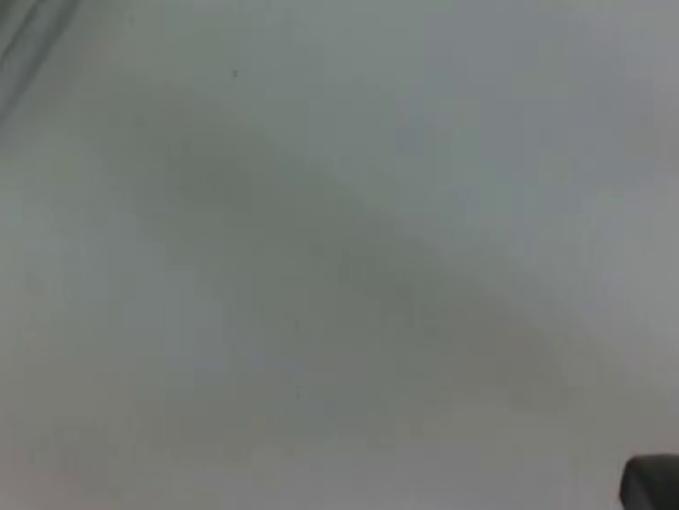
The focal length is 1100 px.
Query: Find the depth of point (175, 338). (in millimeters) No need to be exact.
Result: 248 mm.
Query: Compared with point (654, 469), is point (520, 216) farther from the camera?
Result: Yes.
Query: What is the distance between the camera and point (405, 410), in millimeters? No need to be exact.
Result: 240 mm.
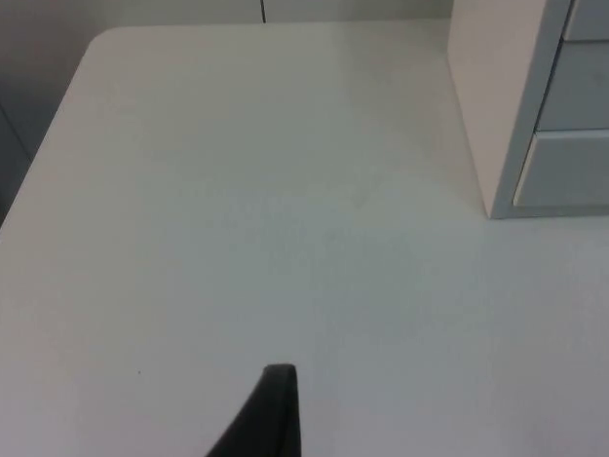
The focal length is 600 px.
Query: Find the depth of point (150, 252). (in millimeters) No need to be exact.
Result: 517 mm.
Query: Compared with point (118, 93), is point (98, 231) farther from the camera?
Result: No.
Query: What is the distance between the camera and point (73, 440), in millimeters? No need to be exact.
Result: 408 mm.
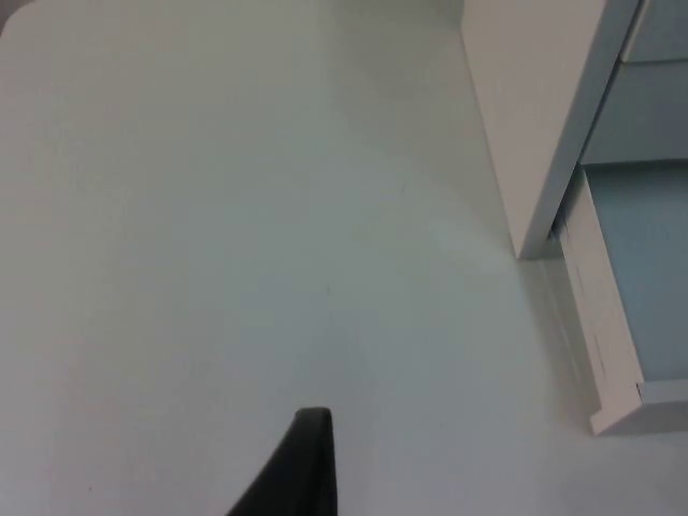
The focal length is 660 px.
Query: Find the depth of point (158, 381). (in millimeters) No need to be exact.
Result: 423 mm.
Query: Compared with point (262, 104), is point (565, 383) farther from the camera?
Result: No.
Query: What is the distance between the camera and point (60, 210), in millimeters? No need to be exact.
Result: 504 mm.
